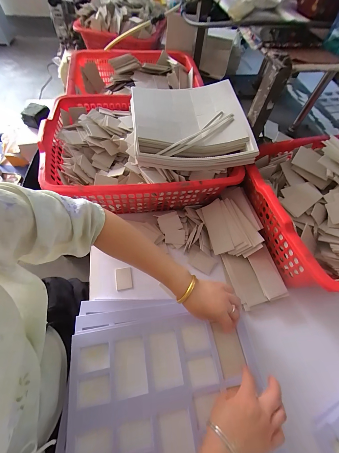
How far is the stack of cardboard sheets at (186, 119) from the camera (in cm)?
52.0
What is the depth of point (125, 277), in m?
0.500
